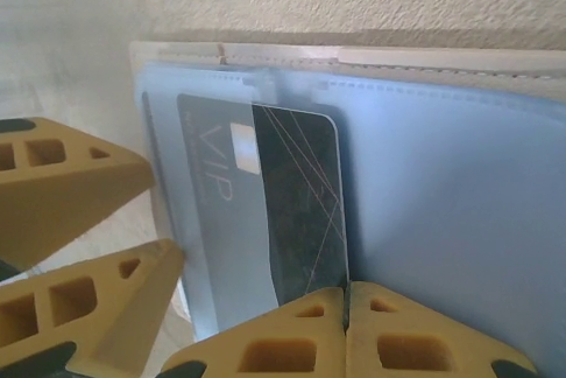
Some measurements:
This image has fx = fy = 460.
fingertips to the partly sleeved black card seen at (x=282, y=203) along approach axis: 17mm
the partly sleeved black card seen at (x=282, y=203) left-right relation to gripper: left
